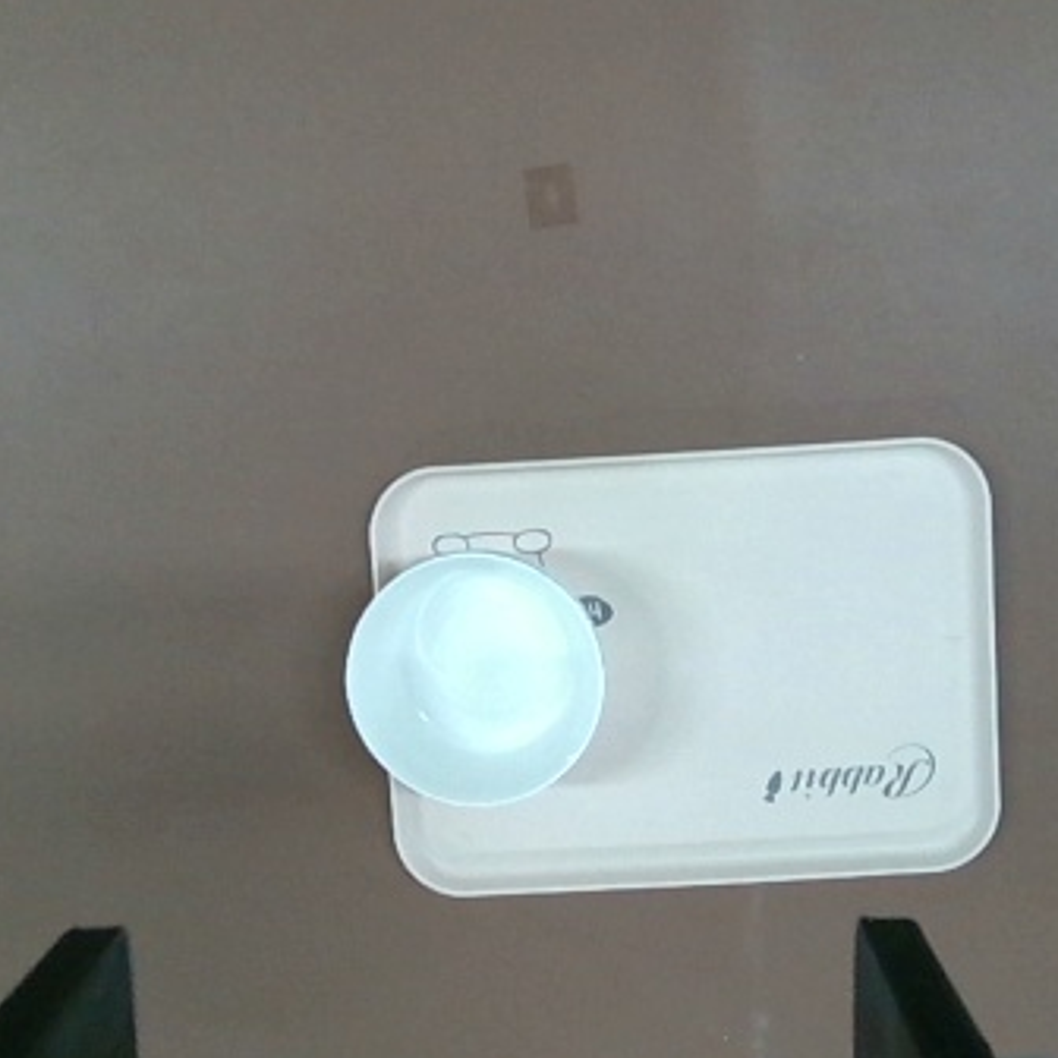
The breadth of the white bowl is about 119 mm.
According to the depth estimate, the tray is 610 mm from the camera.
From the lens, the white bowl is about 604 mm away.
